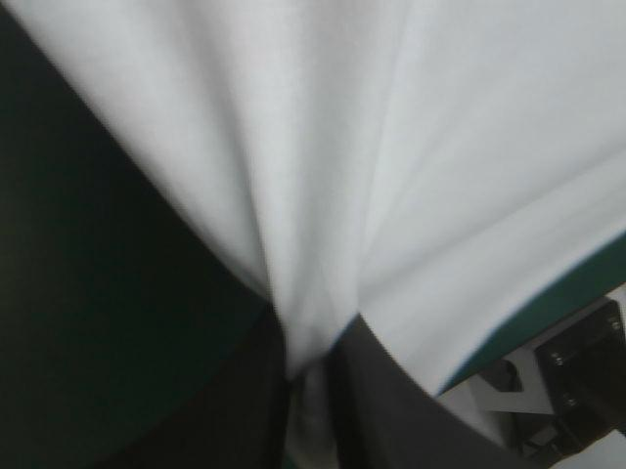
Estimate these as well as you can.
Would you say the surface at (x=112, y=308) lies more than 0.4 m from where the camera is?
1) No
2) Yes
Answer: 1) No
Work out which of the surface at (x=76, y=412) and the surface at (x=375, y=393) is closer to the camera.
1) the surface at (x=76, y=412)
2) the surface at (x=375, y=393)
Answer: 2) the surface at (x=375, y=393)
How far away does the surface at (x=40, y=111) sit from the point where this was shot?
1) 0.24 m
2) 0.15 m
3) 0.40 m
Answer: 2) 0.15 m
Range to the surface at (x=36, y=189)?
1) 0.08 m
2) 0.15 m
Answer: 2) 0.15 m
Please tell me the depth of the surface at (x=333, y=417) as seen from the camera.
1) 0.17 m
2) 0.10 m
3) 0.06 m
4) 0.04 m
Answer: 2) 0.10 m
In the actual world, the surface at (x=333, y=417) is how far from the surface at (x=76, y=412)?
1) 0.25 m
2) 0.02 m
3) 0.05 m
4) 0.12 m
Answer: 4) 0.12 m
What's the z-distance of the surface at (x=519, y=324) from the camera?
1) 0.38 m
2) 0.22 m
3) 0.13 m
Answer: 2) 0.22 m
